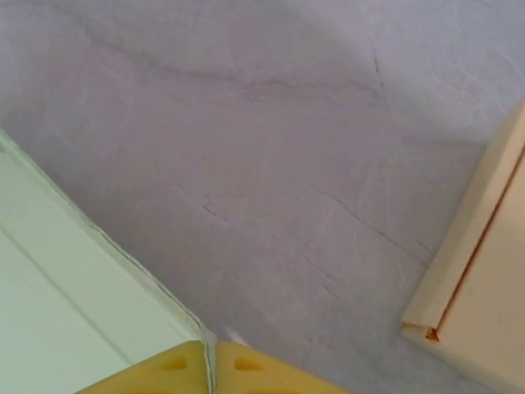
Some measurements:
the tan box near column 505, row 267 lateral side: Right.
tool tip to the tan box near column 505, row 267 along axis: 6.0cm.
